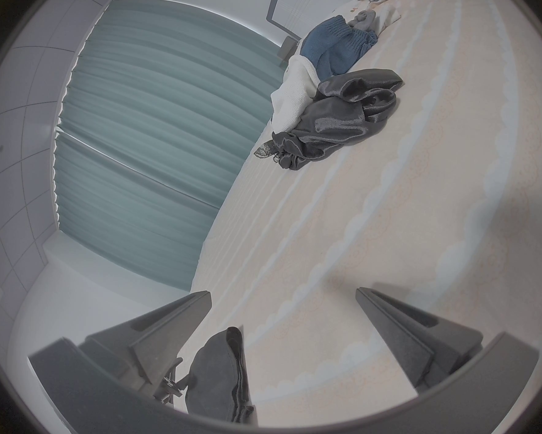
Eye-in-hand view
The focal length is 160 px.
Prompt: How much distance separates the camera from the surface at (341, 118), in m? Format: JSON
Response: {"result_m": 0.15}

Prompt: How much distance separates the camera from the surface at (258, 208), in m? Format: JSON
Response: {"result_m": 0.38}

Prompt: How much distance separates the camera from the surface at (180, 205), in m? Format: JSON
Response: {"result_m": 1.60}

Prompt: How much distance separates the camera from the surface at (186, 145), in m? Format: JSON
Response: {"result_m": 1.32}

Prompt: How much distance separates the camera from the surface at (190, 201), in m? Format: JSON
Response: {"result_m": 1.60}

